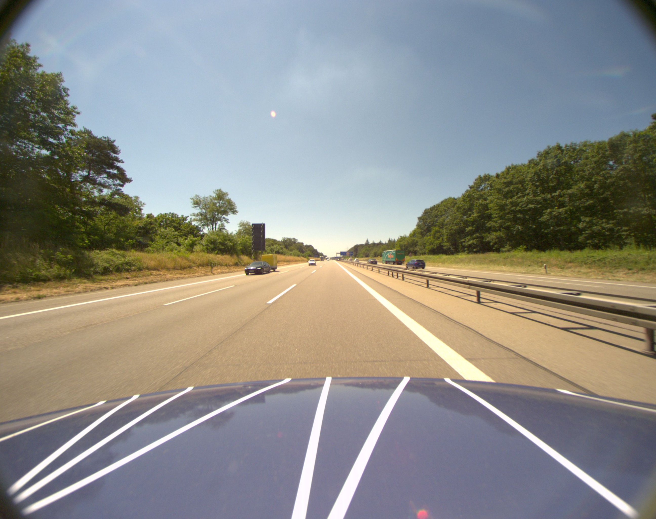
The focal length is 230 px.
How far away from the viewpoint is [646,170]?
98.9 feet

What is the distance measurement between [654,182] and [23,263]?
73606mm

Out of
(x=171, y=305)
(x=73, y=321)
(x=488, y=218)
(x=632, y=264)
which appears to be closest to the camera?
(x=73, y=321)

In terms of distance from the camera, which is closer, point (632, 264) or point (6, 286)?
point (6, 286)

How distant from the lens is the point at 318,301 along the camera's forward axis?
28.9ft

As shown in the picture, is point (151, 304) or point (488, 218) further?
point (488, 218)

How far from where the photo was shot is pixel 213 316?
7.03m

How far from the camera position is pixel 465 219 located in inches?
2473

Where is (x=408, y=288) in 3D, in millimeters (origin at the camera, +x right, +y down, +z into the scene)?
(4117, 1358, 12040)

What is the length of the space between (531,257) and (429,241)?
46484 mm

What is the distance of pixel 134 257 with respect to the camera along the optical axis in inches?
771

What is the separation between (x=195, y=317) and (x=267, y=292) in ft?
16.6

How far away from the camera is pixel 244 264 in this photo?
133 ft

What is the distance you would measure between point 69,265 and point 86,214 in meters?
10.5

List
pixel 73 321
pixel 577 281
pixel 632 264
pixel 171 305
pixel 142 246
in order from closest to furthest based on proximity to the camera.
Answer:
pixel 73 321 → pixel 171 305 → pixel 577 281 → pixel 632 264 → pixel 142 246

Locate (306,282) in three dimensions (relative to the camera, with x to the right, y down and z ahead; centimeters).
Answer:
(-155, 143, 1583)

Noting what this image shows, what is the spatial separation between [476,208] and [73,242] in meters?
71.3

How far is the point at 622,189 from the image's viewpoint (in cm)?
2988

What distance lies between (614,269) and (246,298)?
3108cm

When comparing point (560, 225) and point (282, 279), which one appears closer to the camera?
point (282, 279)

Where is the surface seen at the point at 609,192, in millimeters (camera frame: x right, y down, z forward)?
(39810, -9857, 32705)

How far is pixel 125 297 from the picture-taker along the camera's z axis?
11.2 meters

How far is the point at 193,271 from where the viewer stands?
2467 cm
